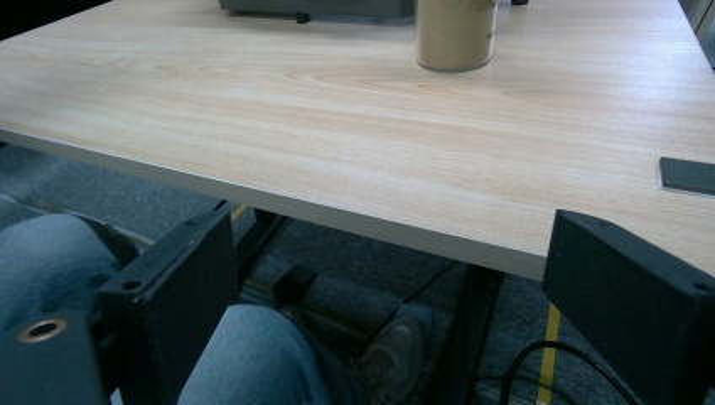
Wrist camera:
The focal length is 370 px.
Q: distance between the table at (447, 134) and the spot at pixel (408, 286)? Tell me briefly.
Somewhere around 63.9 cm.
